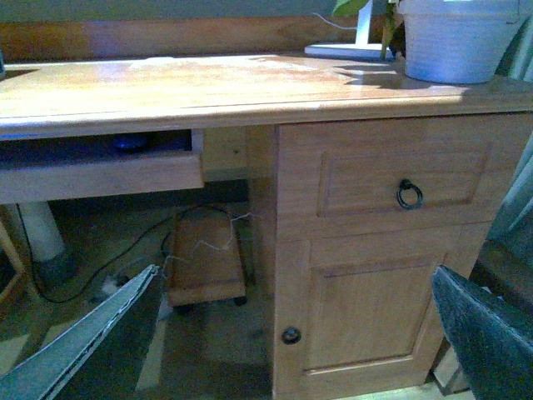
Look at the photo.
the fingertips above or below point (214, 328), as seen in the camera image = above
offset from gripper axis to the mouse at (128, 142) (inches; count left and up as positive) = [7.3, -2.9]
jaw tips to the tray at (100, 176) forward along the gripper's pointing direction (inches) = 11.9
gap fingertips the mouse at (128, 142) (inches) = 15.2
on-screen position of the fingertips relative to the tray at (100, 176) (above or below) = below
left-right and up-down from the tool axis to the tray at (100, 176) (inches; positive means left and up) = [8.6, -4.3]
